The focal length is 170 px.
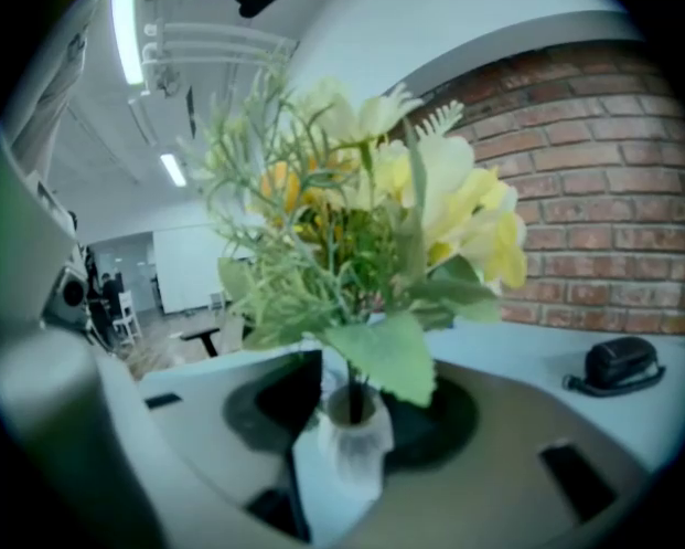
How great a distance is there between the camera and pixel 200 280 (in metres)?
3.20

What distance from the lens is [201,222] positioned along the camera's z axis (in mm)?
3156

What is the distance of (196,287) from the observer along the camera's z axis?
3.17 m

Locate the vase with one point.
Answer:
[353, 451]

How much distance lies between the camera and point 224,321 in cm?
253.2

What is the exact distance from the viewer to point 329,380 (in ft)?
0.68

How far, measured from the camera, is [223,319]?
2.64m

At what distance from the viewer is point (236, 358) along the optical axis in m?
0.34
